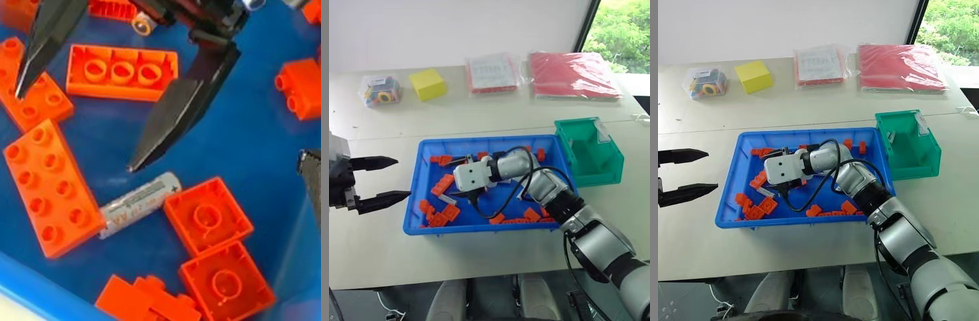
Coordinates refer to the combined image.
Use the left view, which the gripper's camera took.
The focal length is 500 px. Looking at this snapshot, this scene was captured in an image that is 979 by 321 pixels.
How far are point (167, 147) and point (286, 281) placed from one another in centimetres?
7.7

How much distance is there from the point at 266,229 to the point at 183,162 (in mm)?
50

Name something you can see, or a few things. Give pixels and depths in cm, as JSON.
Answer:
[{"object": "battery", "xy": [138, 202], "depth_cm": 23.1}]

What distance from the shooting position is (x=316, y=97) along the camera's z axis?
27.0 cm

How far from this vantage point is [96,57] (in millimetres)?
270

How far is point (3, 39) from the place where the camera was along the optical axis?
276mm

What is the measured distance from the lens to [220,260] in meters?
0.222

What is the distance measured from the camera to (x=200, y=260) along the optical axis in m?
0.220

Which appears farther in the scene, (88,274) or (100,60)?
(100,60)

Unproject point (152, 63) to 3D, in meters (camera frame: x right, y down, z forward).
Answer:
(-0.005, -0.054, 0.273)

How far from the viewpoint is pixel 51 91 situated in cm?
25.3

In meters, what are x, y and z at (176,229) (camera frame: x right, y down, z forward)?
(0.006, 0.031, 0.228)

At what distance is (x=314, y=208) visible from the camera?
0.104 metres

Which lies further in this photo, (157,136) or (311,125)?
(311,125)

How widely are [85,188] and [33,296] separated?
2.73 inches

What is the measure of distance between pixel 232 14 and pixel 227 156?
80 mm

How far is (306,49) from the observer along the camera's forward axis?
0.303m
